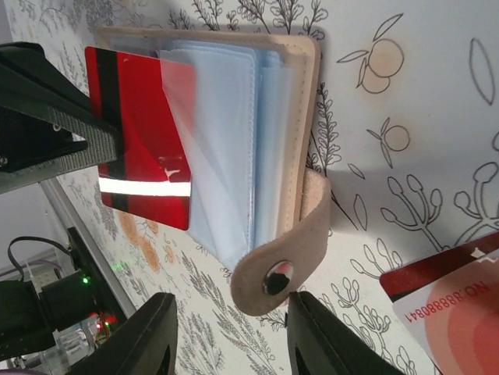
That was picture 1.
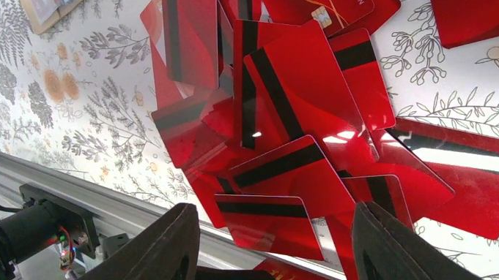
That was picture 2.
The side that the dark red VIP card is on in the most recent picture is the right.
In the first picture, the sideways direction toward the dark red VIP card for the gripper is left.
